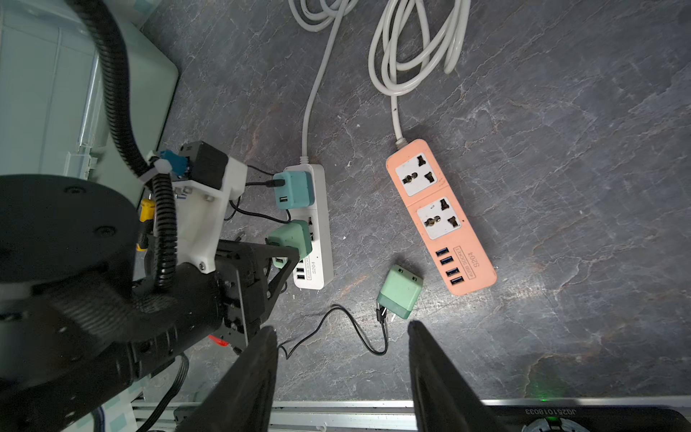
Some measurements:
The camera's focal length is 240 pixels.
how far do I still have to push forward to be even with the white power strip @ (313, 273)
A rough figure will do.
197 millimeters
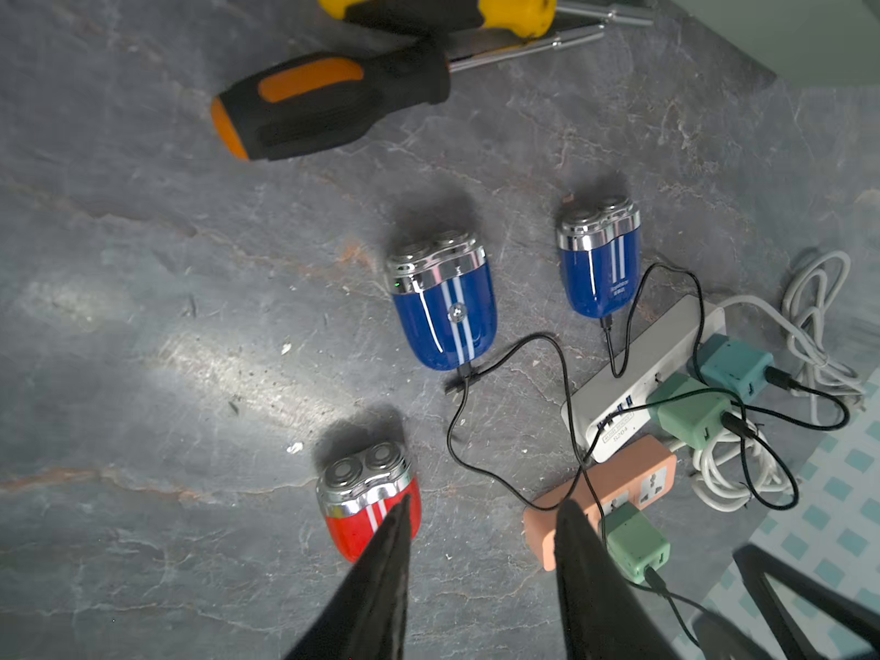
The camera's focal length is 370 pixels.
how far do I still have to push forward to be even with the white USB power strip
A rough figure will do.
196 millimeters
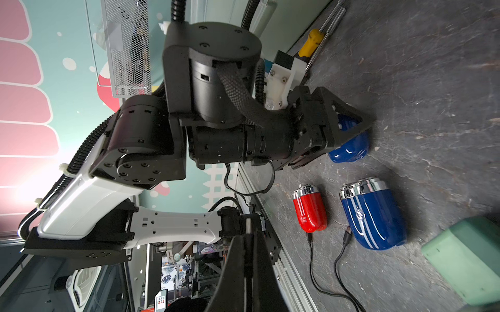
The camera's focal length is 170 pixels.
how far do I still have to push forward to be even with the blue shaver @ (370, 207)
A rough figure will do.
83 millimeters
